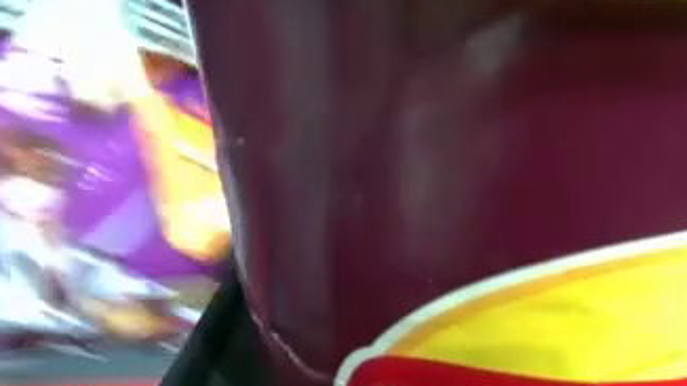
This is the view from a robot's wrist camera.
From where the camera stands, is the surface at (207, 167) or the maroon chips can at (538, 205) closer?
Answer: maroon chips can at (538, 205)
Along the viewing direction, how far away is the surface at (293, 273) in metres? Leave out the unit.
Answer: 0.063
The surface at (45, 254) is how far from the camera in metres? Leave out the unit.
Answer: 0.311
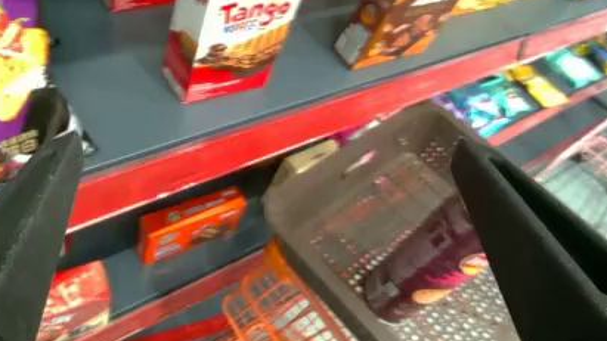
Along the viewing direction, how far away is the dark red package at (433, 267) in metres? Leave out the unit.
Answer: 0.444
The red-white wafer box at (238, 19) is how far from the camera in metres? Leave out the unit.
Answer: 0.387
